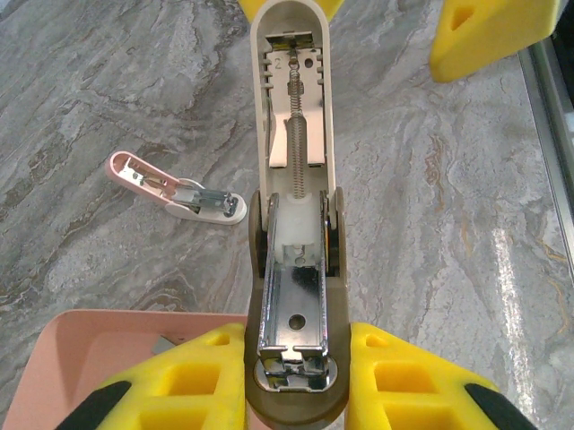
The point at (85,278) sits 30.1 centimetres from the camera.
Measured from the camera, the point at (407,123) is 31.7 centimetres away.
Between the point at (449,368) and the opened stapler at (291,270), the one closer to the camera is the point at (449,368).
